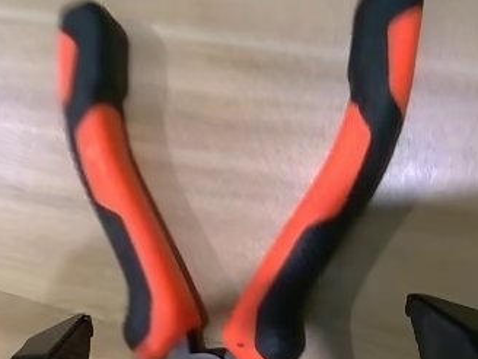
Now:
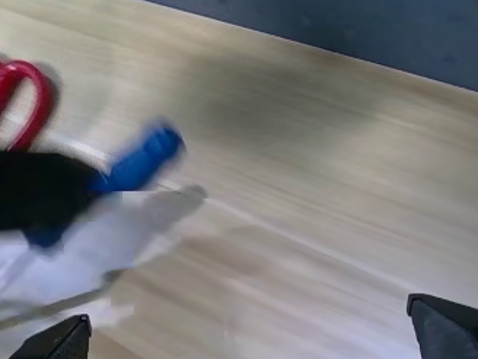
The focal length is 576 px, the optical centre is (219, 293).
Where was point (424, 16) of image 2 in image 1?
out of view
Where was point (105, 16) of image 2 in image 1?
out of view
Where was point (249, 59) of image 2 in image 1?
out of view
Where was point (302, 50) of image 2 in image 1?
out of view
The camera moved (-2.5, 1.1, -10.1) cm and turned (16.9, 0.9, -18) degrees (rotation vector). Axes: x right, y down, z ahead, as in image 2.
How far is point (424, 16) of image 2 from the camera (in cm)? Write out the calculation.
Match in image 1: out of view, so can't triangulate
Estimated depth ~ 23.1 cm
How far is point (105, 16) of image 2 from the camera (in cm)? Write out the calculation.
Match in image 1: out of view, so can't triangulate
Estimated depth ~ 32.6 cm
